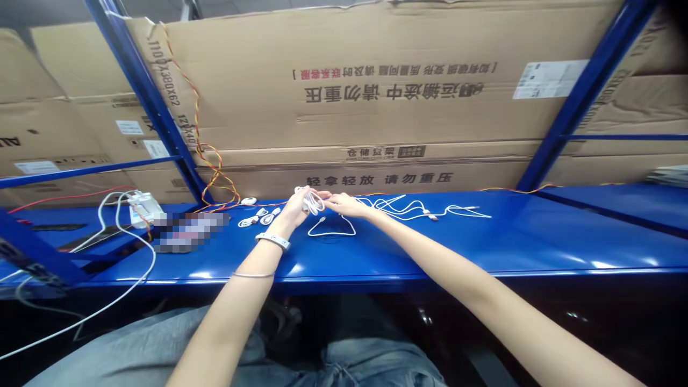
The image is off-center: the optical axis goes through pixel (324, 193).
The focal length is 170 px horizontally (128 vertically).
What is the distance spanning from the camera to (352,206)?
36.0 centimetres

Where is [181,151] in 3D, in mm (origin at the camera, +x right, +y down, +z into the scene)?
(-451, -175, 537)

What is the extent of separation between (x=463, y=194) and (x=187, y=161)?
92.9 cm

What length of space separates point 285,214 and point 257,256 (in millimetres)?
108

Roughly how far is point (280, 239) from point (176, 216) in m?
0.443

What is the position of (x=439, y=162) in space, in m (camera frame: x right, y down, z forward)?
(0.369, -0.131, 0.545)

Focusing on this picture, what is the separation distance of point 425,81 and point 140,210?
91.4 centimetres

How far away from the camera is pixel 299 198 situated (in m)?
0.373

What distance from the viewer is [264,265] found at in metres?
0.270

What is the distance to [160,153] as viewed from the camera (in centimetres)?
56.7

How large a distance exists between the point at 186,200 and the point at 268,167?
1.315 ft

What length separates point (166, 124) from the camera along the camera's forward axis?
49.1cm

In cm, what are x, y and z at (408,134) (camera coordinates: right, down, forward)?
(24.3, -22.4, 49.3)

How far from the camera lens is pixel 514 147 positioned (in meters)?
0.525

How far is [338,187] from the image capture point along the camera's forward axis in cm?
59.9

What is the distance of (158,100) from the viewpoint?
17.96 inches

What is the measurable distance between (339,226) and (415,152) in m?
0.378

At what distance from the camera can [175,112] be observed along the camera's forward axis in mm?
481
